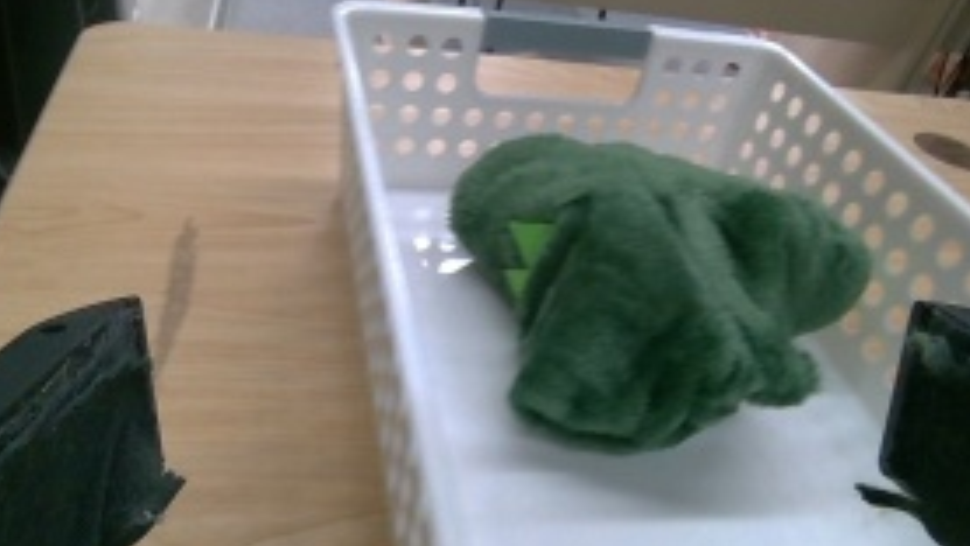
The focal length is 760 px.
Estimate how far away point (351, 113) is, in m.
0.241
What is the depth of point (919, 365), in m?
0.085
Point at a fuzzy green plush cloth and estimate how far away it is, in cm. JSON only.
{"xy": [667, 267], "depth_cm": 23.0}
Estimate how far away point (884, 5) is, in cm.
162.3
